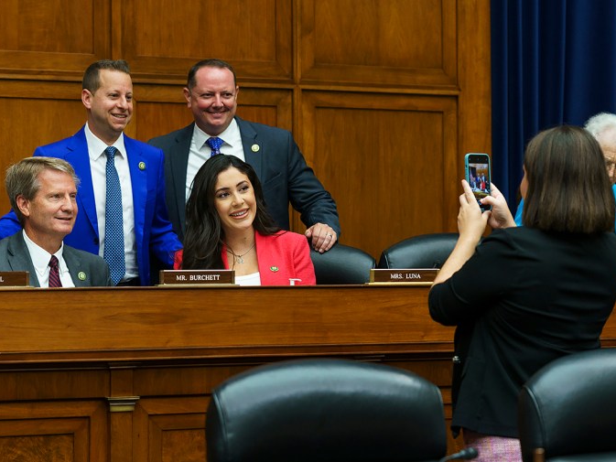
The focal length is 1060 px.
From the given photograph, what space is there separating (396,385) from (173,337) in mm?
1266

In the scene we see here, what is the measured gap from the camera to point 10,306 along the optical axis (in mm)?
2884

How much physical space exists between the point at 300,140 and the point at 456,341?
3019 mm

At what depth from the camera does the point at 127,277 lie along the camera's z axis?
158 inches

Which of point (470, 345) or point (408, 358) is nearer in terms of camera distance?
point (470, 345)

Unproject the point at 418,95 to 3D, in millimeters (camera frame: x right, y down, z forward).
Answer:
(579, -709, 5554)

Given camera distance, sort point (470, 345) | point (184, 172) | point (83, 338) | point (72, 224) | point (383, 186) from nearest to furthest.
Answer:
point (470, 345) < point (83, 338) < point (72, 224) < point (184, 172) < point (383, 186)

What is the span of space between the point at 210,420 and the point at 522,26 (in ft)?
15.0

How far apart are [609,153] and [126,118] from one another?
82.7 inches

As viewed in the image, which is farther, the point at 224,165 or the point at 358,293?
the point at 224,165

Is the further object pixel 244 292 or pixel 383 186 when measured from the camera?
pixel 383 186

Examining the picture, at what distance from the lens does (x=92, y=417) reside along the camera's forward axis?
295 centimetres

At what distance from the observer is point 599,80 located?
6.05 metres

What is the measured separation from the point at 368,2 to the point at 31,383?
323 cm

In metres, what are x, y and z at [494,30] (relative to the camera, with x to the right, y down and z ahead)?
(1.02, -1.10, 5.82)

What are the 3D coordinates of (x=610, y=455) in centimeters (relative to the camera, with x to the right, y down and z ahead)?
(55, 41, 193)

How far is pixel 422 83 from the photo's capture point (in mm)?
5562

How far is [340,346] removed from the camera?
3.12 m

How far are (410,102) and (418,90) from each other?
75 mm

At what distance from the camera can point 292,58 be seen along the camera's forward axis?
5378 millimetres

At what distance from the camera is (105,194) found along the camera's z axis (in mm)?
4042

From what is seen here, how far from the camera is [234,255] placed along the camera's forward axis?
3783 millimetres

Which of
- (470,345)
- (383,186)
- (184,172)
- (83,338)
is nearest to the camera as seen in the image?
(470,345)
